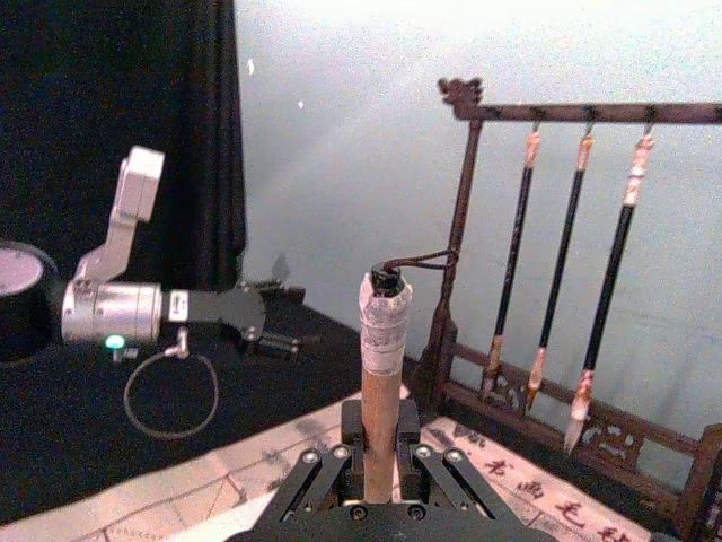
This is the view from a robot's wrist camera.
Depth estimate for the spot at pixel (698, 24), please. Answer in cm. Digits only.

39.3

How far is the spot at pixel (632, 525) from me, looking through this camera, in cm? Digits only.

37.9

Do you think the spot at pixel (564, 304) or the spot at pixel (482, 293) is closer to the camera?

spot at pixel (564, 304)

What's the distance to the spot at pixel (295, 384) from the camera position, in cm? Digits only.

57.1

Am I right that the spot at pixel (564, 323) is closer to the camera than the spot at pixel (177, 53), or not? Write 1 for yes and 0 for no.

1

